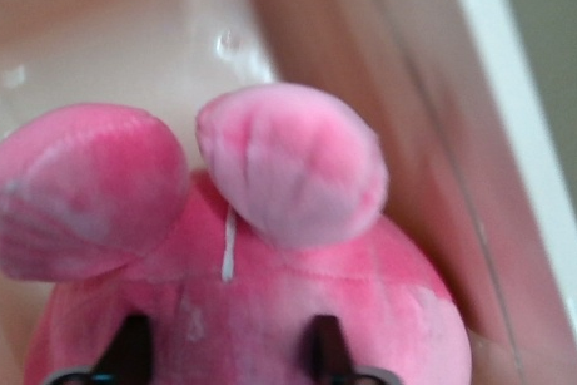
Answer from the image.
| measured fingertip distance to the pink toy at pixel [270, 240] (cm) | 3.8 |
